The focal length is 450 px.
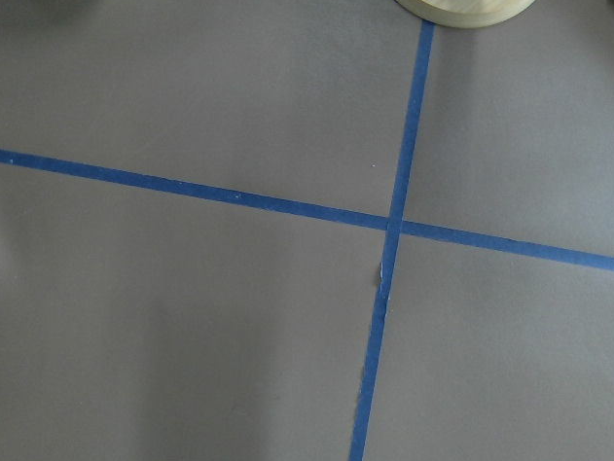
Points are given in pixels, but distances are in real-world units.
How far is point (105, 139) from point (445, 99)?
256 millimetres

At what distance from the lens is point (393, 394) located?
1.075ft

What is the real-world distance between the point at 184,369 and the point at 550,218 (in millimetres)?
292

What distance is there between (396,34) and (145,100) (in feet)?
0.643

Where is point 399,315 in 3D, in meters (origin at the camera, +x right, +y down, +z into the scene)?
(0.068, 0.063, 0.331)

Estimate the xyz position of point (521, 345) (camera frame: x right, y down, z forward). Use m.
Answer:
(0.157, 0.085, 0.331)

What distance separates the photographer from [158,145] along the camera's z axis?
13.19 inches

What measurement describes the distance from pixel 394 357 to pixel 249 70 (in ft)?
0.784

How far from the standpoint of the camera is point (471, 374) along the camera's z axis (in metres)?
0.329

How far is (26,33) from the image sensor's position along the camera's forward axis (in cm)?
33.8

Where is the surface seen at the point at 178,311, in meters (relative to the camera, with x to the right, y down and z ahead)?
(-0.094, 0.059, 0.329)

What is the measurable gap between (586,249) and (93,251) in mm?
365

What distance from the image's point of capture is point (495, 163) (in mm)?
337

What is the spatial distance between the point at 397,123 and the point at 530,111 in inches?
4.01

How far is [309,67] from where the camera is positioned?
1.113ft

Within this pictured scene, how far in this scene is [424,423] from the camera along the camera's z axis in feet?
1.072

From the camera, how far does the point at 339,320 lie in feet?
1.083

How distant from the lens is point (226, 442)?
32.5 cm
